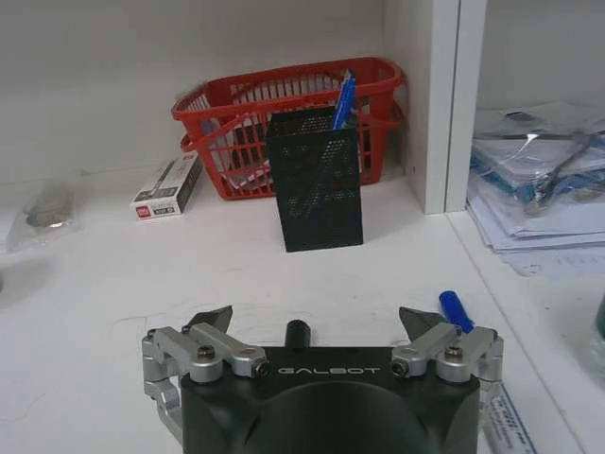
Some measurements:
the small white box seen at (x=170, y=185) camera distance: 46 cm
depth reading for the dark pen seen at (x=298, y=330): 25 cm
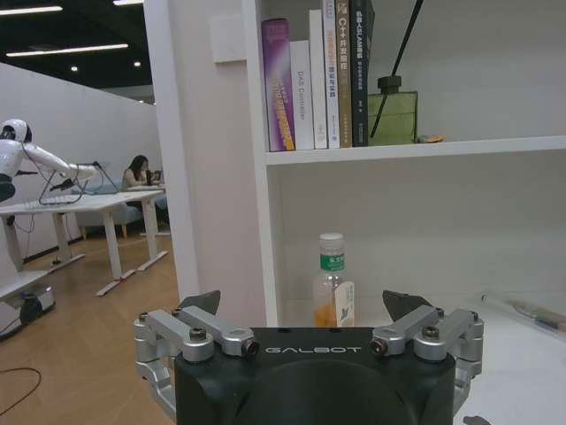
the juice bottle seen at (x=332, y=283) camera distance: 58 cm
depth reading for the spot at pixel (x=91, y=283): 315 cm
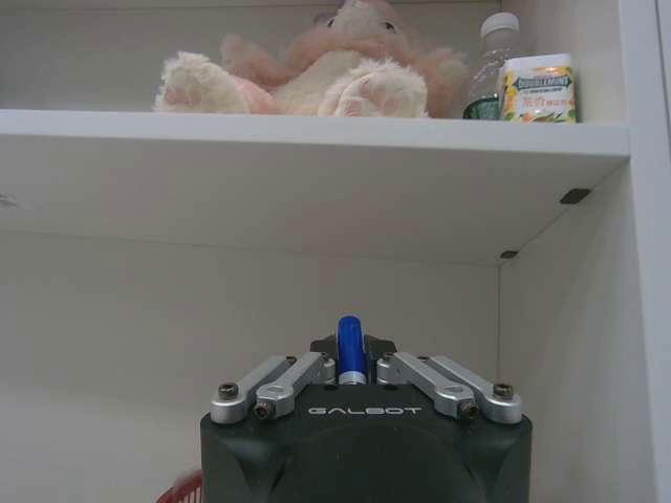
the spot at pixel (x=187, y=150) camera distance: 25 cm
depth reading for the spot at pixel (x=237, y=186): 29 cm
